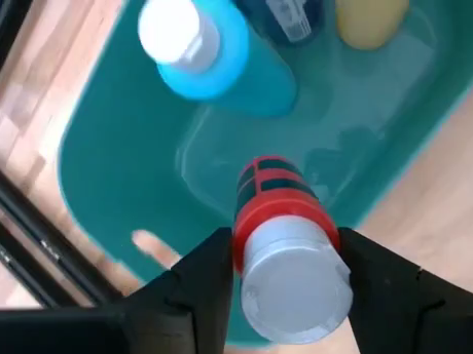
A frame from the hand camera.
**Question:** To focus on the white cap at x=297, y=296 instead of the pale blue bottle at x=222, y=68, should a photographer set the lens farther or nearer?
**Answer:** Nearer.

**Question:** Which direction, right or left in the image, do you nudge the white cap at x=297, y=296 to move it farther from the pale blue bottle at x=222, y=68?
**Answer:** Right.

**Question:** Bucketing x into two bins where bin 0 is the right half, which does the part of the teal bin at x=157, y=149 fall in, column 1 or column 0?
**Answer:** Column 1.

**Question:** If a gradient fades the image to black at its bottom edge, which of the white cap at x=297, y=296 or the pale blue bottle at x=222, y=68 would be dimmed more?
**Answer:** The white cap.

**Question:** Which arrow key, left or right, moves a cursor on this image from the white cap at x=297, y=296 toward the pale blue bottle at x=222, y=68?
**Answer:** Left.

